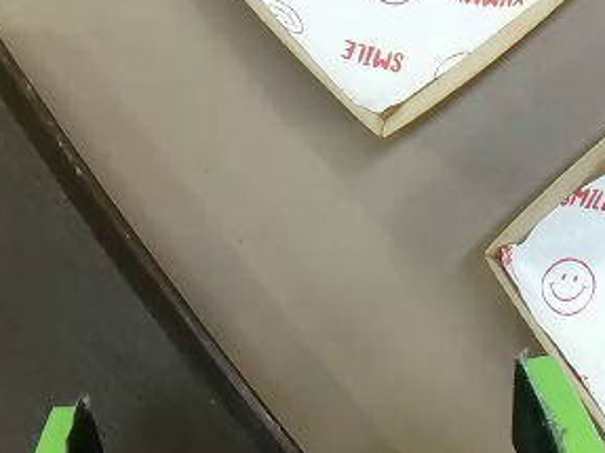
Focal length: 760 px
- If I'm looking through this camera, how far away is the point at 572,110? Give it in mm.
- It's 238 millimeters away.
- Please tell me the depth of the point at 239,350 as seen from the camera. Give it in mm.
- It's about 246 millimeters away.
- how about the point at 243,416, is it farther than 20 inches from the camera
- no
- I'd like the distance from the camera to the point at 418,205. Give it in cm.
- I'd estimate 24.2 centimeters.
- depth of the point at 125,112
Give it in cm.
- Around 25.5 centimeters.
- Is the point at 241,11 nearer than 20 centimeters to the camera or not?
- no
